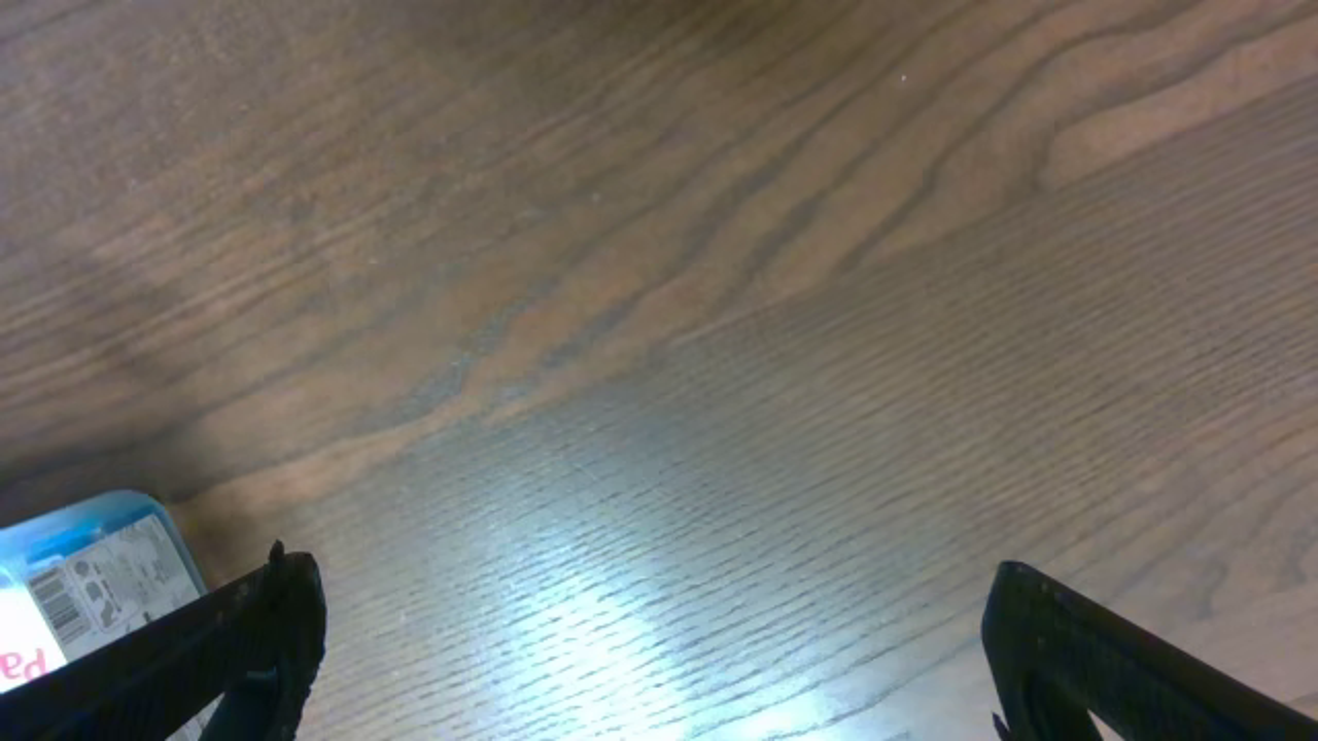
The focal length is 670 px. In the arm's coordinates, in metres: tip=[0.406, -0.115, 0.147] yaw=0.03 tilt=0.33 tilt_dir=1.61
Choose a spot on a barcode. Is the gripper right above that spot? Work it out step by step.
Barcode: at (56, 604)
Where the gripper would land: (657, 418)
Offset right in the picture: about -0.188 m
Offset up in the picture: about -0.051 m
Picture right, in the arm's axes = (cos(yaw), sin(yaw)) = (cos(0.03), sin(0.03)) = (1.000, 0.030)
Picture up, in the arm's axes = (-sin(yaw), cos(yaw)) = (-0.030, 1.000)
Move = offset right * picture right + offset up * picture up = -0.188 * (1.000, 0.030) + (-0.051) * (-0.030, 1.000) = (-0.186, -0.057) m
Goal = tip + move = (0.406, -0.115) + (-0.186, -0.057) = (0.220, -0.172) m
Distance to move = sqrt((-0.186)^2 + (-0.057)^2) = 0.195 m
Lined up (within 0.02 m)? 0.195 >= 0.02, so no
